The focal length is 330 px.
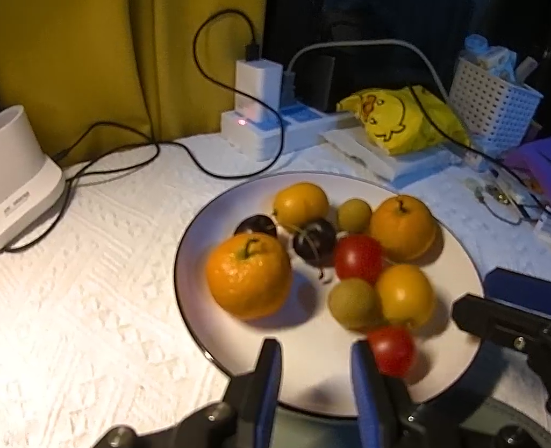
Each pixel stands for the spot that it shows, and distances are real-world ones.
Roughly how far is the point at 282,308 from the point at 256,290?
0.032m

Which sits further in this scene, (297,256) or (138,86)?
(138,86)

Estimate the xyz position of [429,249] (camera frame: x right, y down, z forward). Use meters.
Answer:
(0.105, 0.016, 0.209)

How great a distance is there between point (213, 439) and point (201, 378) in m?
0.090

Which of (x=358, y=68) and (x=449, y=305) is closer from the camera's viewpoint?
(x=449, y=305)

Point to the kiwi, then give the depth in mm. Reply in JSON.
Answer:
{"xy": [352, 303], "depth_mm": 152}

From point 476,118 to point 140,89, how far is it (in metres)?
0.389

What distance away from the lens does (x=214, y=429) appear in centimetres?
6.6

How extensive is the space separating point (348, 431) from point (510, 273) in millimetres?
122

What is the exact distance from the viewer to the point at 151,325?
6.61 inches

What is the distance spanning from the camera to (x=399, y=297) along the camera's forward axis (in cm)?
15.5

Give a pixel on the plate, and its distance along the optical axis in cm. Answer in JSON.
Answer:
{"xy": [464, 265], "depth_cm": 18.3}

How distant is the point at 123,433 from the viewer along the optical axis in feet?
0.206

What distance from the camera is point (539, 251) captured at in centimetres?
24.0

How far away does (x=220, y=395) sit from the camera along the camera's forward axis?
141 millimetres

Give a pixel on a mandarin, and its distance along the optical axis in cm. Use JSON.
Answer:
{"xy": [249, 275], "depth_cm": 15.0}

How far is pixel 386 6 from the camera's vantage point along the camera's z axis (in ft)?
1.319

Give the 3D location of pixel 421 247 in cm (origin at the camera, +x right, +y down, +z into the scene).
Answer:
(9.1, 1.3, 19.2)

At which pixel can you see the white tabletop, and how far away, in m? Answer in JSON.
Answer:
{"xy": [47, 330], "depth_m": 0.154}

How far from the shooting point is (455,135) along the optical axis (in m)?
0.300

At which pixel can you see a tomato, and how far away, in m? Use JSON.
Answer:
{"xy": [391, 351], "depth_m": 0.134}

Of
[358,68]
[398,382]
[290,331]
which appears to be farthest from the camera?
[358,68]
